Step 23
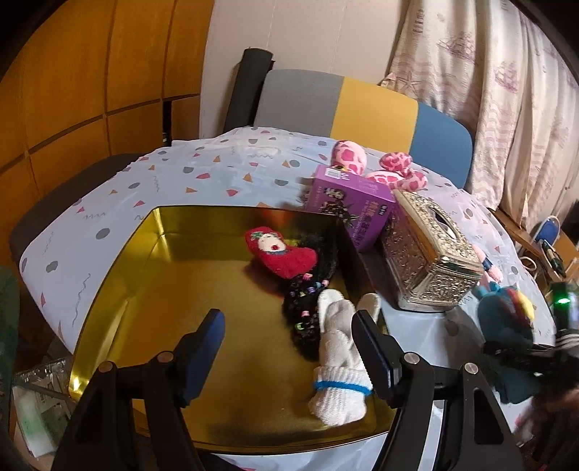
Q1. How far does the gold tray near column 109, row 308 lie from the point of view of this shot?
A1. The gold tray near column 109, row 308 sits about 0.172 metres away.

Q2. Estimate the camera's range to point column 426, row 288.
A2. 0.227 metres, roughly.

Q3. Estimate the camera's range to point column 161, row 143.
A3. About 0.941 metres.

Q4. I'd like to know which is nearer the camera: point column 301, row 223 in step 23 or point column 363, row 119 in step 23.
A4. The nearer one is point column 301, row 223 in step 23.

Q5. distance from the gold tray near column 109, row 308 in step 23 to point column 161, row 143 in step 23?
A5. The distance is about 1.114 metres.

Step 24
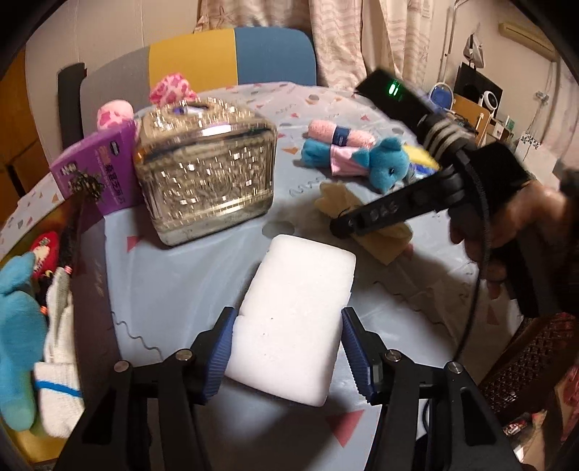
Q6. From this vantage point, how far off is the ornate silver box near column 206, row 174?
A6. Approximately 0.153 metres.

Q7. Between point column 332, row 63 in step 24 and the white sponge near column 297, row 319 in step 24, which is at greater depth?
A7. Point column 332, row 63 in step 24 is the farther one.

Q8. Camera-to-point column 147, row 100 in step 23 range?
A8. It's 0.702 metres away.

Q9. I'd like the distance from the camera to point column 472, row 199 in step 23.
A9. 0.683 metres, roughly.

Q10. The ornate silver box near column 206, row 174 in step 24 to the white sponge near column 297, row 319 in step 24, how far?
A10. 0.122 metres

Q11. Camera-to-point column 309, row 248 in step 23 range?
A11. About 0.266 metres.

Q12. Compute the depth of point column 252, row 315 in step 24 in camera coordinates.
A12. 0.112 metres.

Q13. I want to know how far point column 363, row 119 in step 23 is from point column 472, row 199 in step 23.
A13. roughly 0.596 metres

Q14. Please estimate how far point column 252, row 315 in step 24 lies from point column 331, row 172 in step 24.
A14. The distance is about 0.242 metres.

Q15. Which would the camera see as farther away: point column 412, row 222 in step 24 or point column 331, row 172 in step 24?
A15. Point column 331, row 172 in step 24, by depth.

